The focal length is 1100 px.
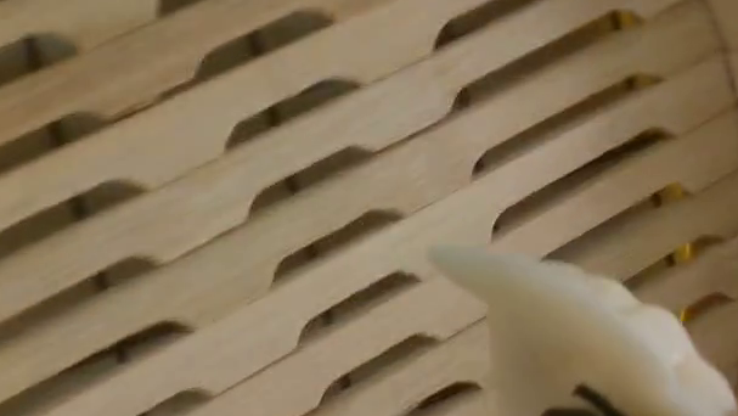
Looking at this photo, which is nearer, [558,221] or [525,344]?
[525,344]

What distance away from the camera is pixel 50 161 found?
0.621ft

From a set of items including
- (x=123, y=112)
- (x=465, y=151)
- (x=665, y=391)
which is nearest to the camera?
(x=665, y=391)

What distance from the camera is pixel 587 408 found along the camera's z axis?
0.397 ft

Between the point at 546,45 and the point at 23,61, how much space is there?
0.114m

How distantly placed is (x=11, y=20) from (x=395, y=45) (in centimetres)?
7.9

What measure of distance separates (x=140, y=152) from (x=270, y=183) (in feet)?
0.089

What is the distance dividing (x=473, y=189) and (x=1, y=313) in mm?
102

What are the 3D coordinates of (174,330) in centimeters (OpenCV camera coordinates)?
(-3.7, 2.4, 20.9)

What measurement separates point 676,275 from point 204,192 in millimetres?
116

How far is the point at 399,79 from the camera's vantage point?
22.9cm

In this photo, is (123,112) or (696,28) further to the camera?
(696,28)

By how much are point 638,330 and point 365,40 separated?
119 mm

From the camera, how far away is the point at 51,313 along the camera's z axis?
0.197 m

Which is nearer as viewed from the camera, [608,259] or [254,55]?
[254,55]

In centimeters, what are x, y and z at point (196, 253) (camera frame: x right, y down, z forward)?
(-3.3, 0.9, 20.6)

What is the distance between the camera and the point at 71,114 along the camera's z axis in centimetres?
19.6

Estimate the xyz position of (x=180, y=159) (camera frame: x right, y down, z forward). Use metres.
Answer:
(-0.035, -0.009, 0.204)

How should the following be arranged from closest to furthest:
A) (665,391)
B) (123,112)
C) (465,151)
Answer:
(665,391)
(123,112)
(465,151)

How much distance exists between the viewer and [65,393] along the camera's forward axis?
0.646ft

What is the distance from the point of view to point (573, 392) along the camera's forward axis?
0.120 m

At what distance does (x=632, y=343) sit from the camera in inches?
4.64

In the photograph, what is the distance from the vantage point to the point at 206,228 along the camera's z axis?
0.207m
